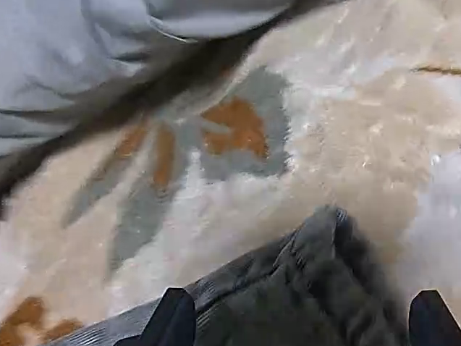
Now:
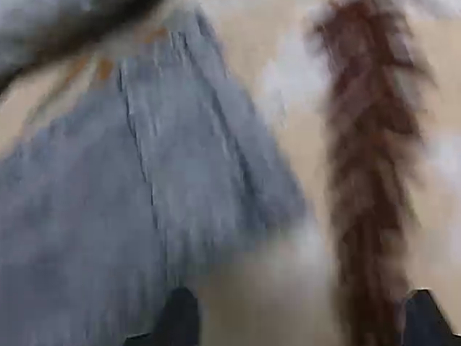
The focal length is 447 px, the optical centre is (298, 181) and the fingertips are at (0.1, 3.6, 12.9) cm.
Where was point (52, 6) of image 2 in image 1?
[78, 75]
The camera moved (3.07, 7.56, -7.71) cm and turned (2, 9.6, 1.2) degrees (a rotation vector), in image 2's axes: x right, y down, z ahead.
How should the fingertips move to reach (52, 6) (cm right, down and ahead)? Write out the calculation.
Match in image 1: (78, 75)
Lens distortion: too large to triangulate
Estimated depth ≈ 25.1 cm
Right of the camera ≈ -16.6 cm
Down from the camera ≈ -11.8 cm
Offset = (right, down, depth) - fingertips = (-16.6, -11.8, 25.1) - (0.1, 3.6, 12.9) = (-16.7, -15.4, 12.2) cm
Between the fingers? no
